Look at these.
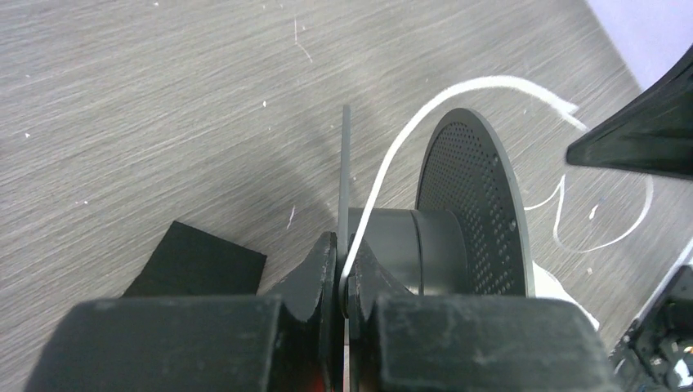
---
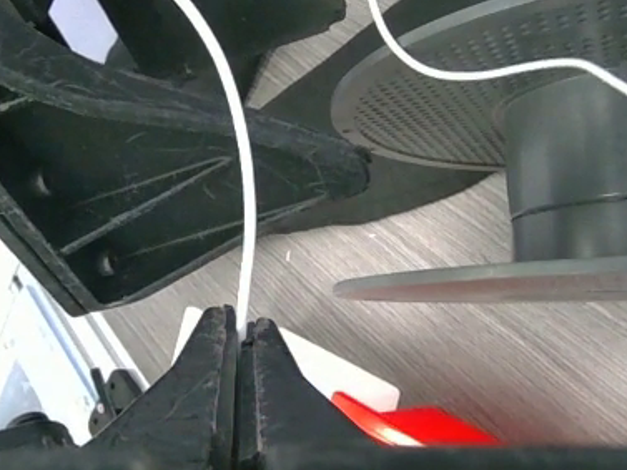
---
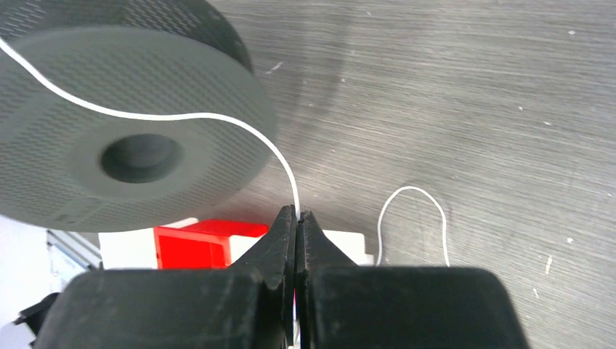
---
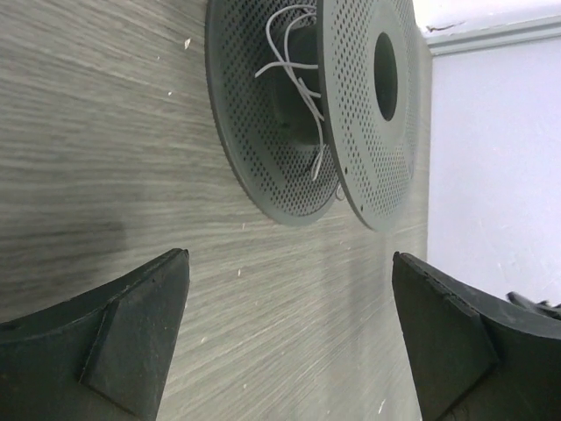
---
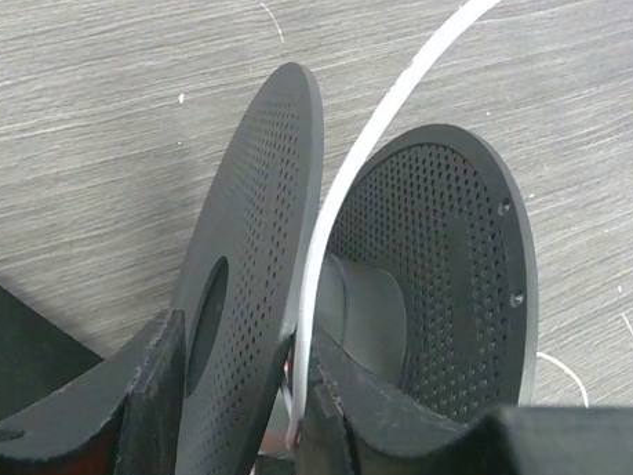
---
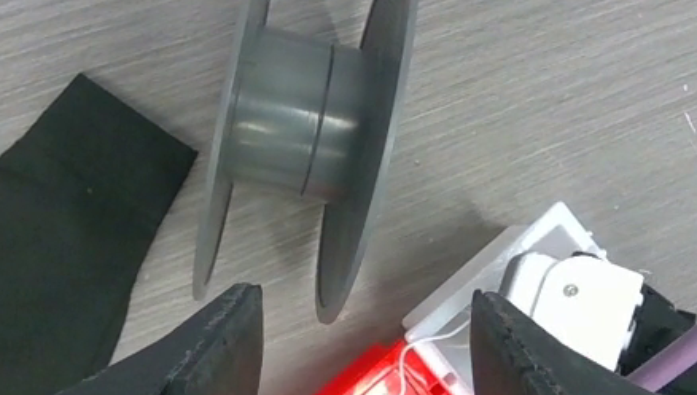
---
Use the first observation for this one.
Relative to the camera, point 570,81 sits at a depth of 566 millimeters.
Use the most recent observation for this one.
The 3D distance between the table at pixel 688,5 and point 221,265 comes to 381 millimeters.
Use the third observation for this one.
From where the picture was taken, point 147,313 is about 32 millimeters away.
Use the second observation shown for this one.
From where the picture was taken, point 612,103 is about 210 millimeters away.
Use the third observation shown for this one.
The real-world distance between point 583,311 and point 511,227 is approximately 79 millimeters.
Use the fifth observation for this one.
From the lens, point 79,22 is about 332 millimeters away.
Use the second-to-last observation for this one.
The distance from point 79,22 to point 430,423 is 329 millimeters.
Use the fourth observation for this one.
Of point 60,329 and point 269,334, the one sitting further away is point 269,334.
